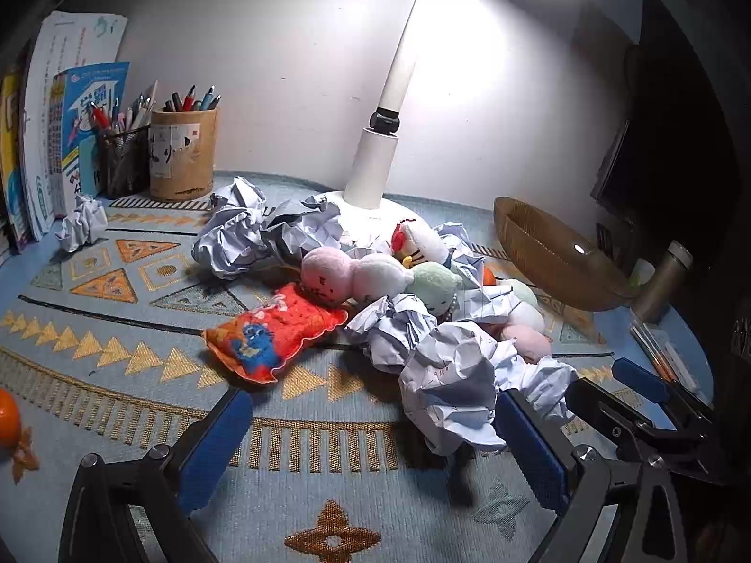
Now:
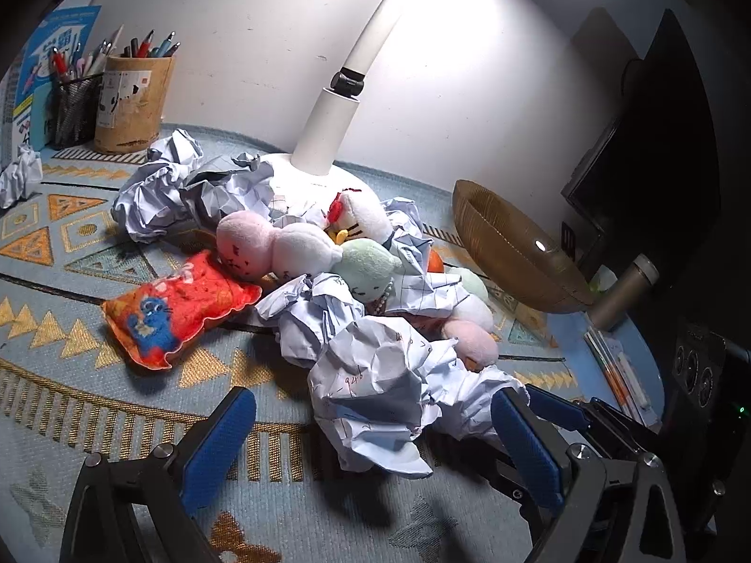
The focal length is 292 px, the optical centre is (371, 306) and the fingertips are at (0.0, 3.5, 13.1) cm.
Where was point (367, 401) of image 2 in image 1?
[453, 388]
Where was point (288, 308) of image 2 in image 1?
[376, 324]
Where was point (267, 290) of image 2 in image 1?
[353, 312]
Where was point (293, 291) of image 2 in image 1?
[379, 310]
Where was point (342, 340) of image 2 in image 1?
[427, 343]
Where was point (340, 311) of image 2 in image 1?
[420, 323]
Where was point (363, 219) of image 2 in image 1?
[423, 246]
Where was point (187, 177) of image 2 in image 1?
[265, 220]
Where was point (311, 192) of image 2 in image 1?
[370, 225]
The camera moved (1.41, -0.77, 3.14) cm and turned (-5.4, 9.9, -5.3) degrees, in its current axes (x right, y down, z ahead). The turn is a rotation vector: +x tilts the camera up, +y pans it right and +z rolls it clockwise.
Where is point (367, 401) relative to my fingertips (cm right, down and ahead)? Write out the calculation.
Match in image 1: (453, 388)
Lens distortion: small
With the camera's turn undone = (453, 388) rotated by (5.4, -9.9, 5.3) degrees = (393, 362)
Parallax in y = 362 − 401 = -39 px
Pixels from centre = 362 − 306 = 56 px
Depth = (focal length × move down − pixels from centre × move ahead) ÷ parallax = (292 × (-0.77) − 56 × 3.14) ÷ (-39) = (-224.84 − 175.84) ÷ (-39) = -400.68 ÷ (-39) = 10.3 cm
Right of the camera ≈ -0.1 cm
Down from the camera ≈ 3.5 cm
Offset = (right, down, depth) − fingertips = (-0.1, 3.5, 10.3) − (0.0, 3.5, 13.1) = (-0.1, 0.0, -2.8) cm
Between the fingers? maybe
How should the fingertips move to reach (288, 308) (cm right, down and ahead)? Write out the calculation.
Match in image 1: (376, 324)
Lens distortion: small
With the camera's turn undone = (376, 324) rotated by (5.4, -9.9, 5.3) degrees = (325, 295)
Parallax in x = 325 − 288 = 37 px
Pixels from centre = 325 − 371 = -46 px
Depth = (focal length × move right − pixels from centre × move ahead) ÷ parallax = (292 × 1.41 − (-46) × 3.14) ÷ 37 = (411.72 − (-144.44)) ÷ 37 = 556.16 ÷ 37 = 15.0 cm
Right of the camera = (x − centre x) × depth ÷ focal length = (288 − 371) × 15.0 ÷ 292 = -4.3 cm
Down from the camera = (y − centre y) × depth ÷ focal length = (308 − 306) × 15.0 ÷ 292 = 0.1 cm
Offset = (right, down, depth) − fingertips = (-4.3, 0.1, 15.0) − (0.0, 3.5, 13.1) = (-4.3, -3.4, 1.9) cm
Between the fingers? no
